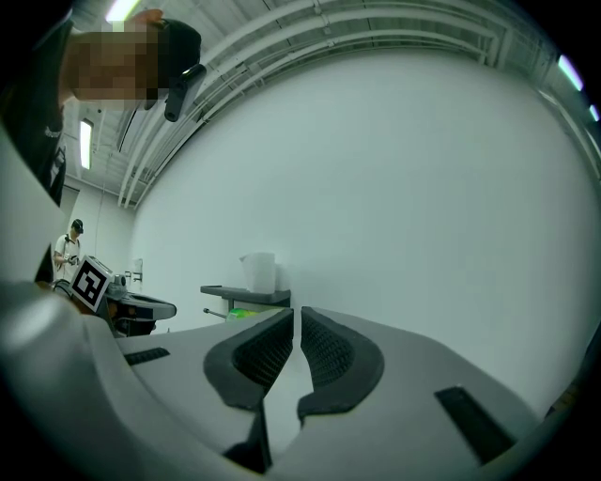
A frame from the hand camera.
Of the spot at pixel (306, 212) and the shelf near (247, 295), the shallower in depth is the shelf near (247, 295).
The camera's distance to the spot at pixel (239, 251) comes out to 47 centimeters.
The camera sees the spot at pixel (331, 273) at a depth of 34 centimeters.
